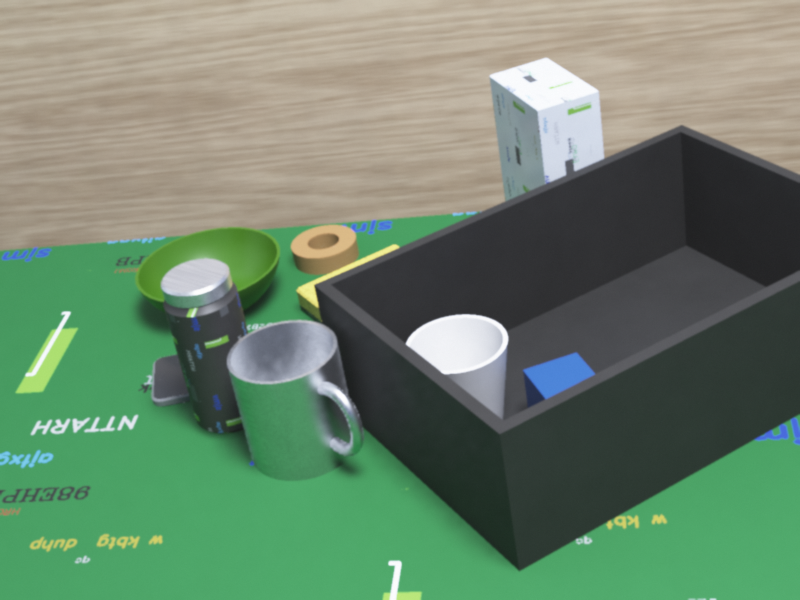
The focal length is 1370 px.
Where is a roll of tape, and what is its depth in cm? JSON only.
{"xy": [324, 249], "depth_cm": 134.4}
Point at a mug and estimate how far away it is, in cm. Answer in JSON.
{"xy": [298, 408], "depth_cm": 103.6}
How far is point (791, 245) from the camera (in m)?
1.146
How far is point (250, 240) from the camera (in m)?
1.349
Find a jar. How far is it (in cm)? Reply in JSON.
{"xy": [206, 338], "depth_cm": 108.3}
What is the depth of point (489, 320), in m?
1.080
